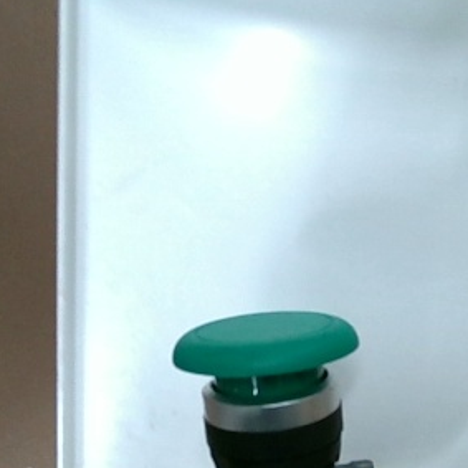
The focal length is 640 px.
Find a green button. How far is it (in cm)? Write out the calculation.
Position in the image: (265, 346)
Opposite edges: (176, 363), (352, 352)
Size in the image = sqrt((352 - 176)^2 + (363 - 352)^2) = 176 px
Real size: about 3.6 cm
Depth = focal length * real size / size in the image = 640 * 3.6 / 176 = 13.1 cm
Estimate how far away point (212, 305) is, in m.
0.21
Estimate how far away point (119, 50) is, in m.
0.20
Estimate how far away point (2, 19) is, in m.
0.26
